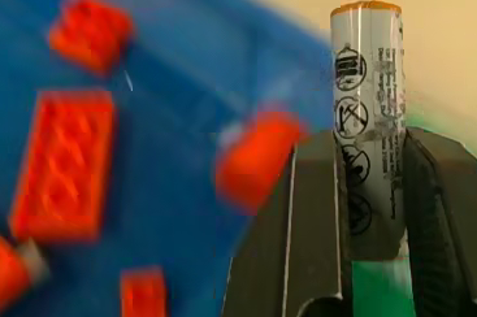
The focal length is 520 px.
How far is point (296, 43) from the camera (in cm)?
19.1
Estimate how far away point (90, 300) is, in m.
0.185
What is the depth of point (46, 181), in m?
0.199
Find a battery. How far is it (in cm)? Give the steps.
Pixel: (367, 27)
Edge pixels: (365, 2), (375, 260)
Size in pixels = sqrt((375 - 365)^2 + (260 - 2)^2) = 258 px
Real size ≈ 4.6 cm
Distance from the camera = focal length * real size / size in pixels = 520 * 4.6 / 258 = 9.3 cm
